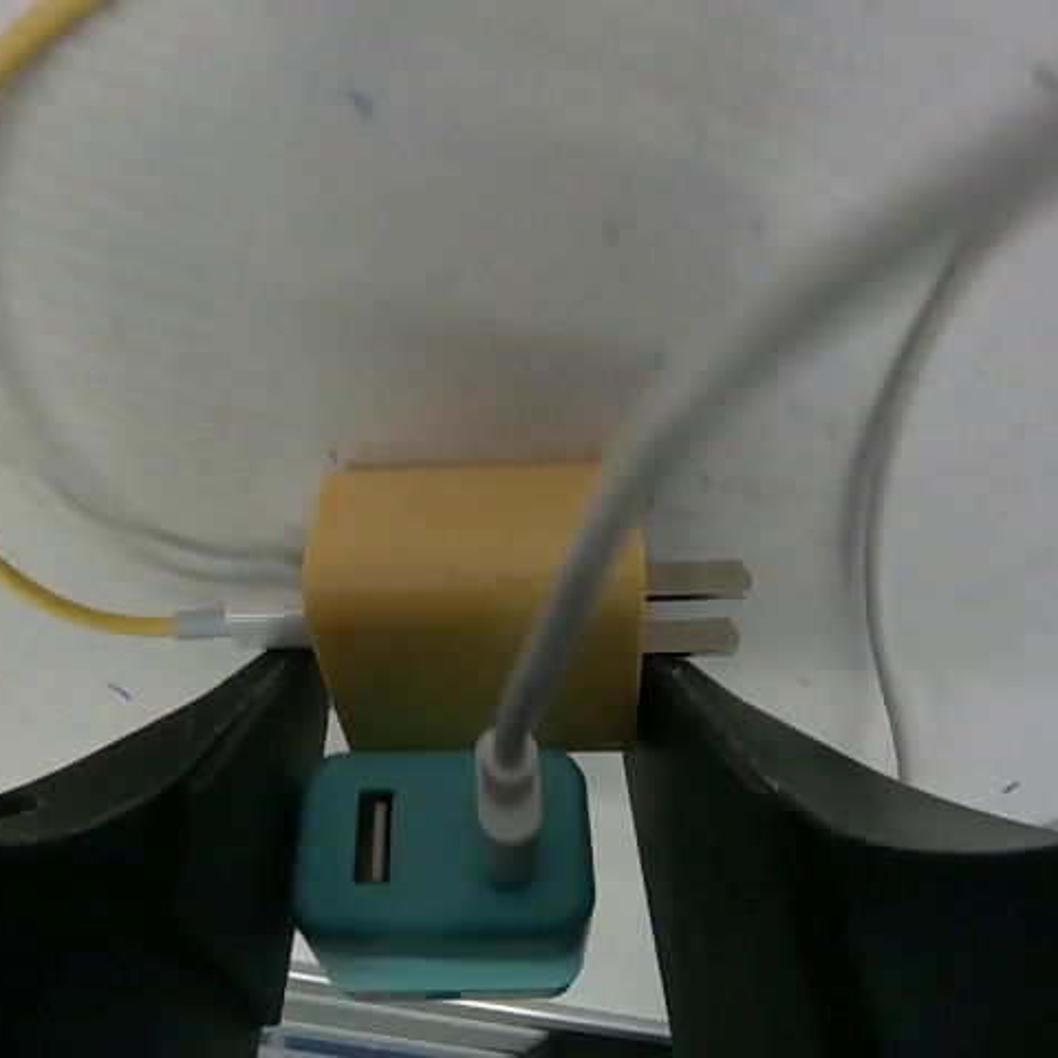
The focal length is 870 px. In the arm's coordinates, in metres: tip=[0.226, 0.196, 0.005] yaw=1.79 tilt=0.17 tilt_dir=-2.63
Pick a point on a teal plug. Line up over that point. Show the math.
Teal plug: pixel (404, 915)
Spot straight below the gripper: (470, 647)
Offset right in the image ≈ -0.005 m
Offset up in the image ≈ 0.007 m, after correcting for the viewing angle (in raw pixels, the point is below the landing spot)
Image right, in the arm's axes = (cos(yaw), sin(yaw)) = (cos(1.79), sin(1.79)) = (-0.217, 0.976)
Image up, in the arm's axes = (-sin(yaw), cos(yaw)) = (-0.976, -0.217)
Move = offset right · image right + offset up · image up = -0.005 · (-0.217, 0.976) + 0.007 · (-0.976, -0.217) = (-0.006, -0.006) m
Goal = tip + move = (0.226, 0.196) + (-0.006, -0.006) = (0.220, 0.190) m
Length of the move = √((-0.006)² + (-0.006)²) = 0.008 m
Already lined up (within 0.02 m)? 0.008 < 0.02, so yes
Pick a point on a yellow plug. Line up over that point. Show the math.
Yellow plug: pixel (433, 563)
Spot straight below the gripper: (470, 647)
Offset right in the image ≈ -0.003 m
Offset up in the image ≈ 0.039 m
Image right, in the arm's axes = (cos(yaw), sin(yaw)) = (cos(1.79), sin(1.79)) = (-0.217, 0.976)
Image up, in the arm's axes = (-sin(yaw), cos(yaw)) = (-0.976, -0.217)
Move = offset right · image right + offset up · image up = -0.003 · (-0.217, 0.976) + 0.039 · (-0.976, -0.217) = (-0.037, -0.011) m
Goal = tip + move = (0.226, 0.196) + (-0.037, -0.011) = (0.189, 0.185) m
Length of the move = √((-0.037)² + (-0.011)²) = 0.039 m
Already lined up (within 0.02 m)? 0.039 ≥ 0.02, so no
